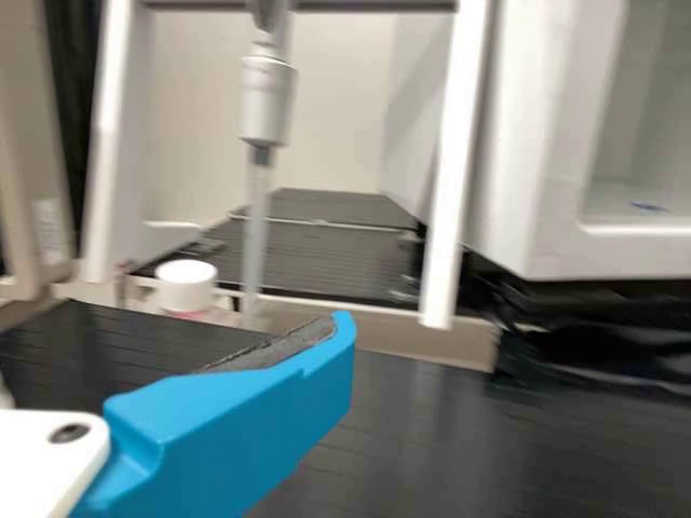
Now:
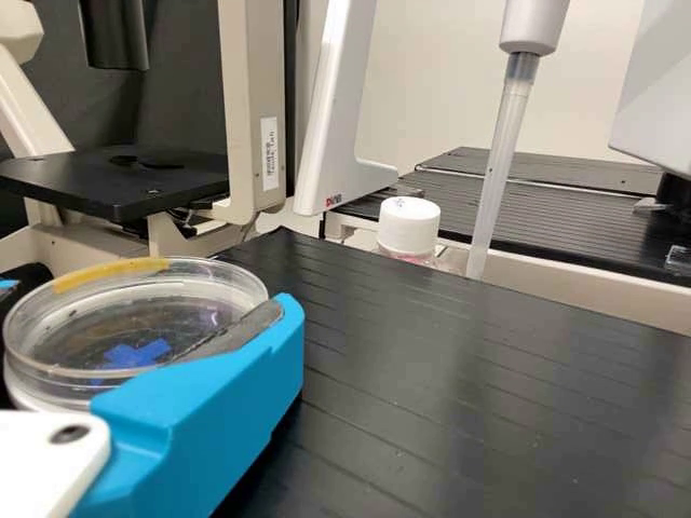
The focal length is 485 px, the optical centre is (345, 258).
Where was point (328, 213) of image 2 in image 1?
[125, 276]
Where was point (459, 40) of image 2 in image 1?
hidden
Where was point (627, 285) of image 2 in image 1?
[371, 314]
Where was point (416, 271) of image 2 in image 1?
[192, 328]
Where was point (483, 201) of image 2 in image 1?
[246, 261]
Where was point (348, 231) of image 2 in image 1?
[147, 291]
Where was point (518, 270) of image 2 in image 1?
[292, 311]
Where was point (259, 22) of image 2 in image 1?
[21, 117]
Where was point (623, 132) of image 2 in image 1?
[387, 180]
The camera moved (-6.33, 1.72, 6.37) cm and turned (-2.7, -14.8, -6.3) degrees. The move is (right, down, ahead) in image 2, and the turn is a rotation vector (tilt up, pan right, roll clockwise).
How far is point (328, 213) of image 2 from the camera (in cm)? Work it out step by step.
Same point in image 1: (125, 276)
Lens distortion: small
With the camera's turn undone = (125, 276) rotated by (2.7, 14.8, 6.3) degrees = (263, 237)
Shift in x = 263 − 328 = -65 px
Pixels from centre = 263 − 345 = -82 px
Depth = (focal length × move right − pixels from centre × move ahead) ÷ shift = (485 × (-6.33) − (-82) × 6.37) ÷ (-65) = (-3070.05 − (-522.34)) ÷ (-65) = -2547.71 ÷ (-65) = 39.2 cm
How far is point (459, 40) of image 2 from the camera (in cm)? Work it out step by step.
Same point in image 1: hidden, so can't triangulate
Depth ≈ 93.6 cm
